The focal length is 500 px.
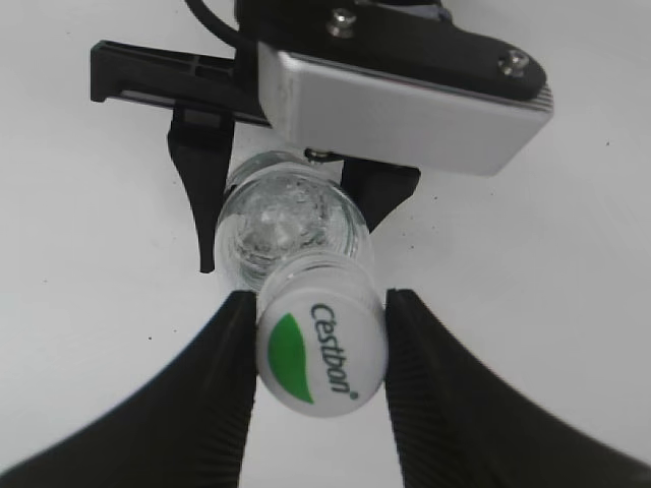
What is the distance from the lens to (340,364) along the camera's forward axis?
10.9 centimetres

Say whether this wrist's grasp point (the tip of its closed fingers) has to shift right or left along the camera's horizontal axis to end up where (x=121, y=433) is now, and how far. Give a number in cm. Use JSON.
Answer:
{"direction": "left", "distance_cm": 2.6}

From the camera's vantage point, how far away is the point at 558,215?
1.019 feet

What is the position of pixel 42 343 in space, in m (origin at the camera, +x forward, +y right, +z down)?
(0.275, -0.156, 0.065)

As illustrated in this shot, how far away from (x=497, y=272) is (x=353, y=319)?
0.228m

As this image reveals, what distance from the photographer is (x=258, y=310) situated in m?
0.121

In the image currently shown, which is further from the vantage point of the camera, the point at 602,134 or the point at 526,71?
the point at 602,134

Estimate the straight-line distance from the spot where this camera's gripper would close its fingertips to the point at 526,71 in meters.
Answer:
0.080

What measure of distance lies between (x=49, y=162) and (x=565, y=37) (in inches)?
11.42

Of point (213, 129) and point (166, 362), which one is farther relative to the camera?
point (166, 362)

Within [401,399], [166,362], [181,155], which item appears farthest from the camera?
[166,362]

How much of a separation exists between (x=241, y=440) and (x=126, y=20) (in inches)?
8.78

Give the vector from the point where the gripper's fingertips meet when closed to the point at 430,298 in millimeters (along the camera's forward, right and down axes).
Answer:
(187, 65, 20)

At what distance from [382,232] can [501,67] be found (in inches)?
7.11

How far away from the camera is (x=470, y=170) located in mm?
130

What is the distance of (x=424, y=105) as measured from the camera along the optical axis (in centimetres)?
11.4

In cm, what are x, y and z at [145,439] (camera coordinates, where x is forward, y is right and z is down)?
(6.6, -2.4, 2.8)

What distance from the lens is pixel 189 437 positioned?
0.067 metres

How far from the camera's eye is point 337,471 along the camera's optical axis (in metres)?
0.321

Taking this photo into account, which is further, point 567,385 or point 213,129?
point 567,385

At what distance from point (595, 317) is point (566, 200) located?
0.273 feet

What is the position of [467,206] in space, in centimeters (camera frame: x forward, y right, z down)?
(30.0, 8.4, -1.1)

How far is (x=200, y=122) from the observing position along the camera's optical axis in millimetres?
189

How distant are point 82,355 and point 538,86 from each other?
26.8cm

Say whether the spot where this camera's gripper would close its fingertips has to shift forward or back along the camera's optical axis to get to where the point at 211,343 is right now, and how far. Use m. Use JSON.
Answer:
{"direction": "back", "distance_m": 0.028}

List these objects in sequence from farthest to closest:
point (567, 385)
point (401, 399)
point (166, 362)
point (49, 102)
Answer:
1. point (567, 385)
2. point (166, 362)
3. point (49, 102)
4. point (401, 399)

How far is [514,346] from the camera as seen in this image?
32.4 cm
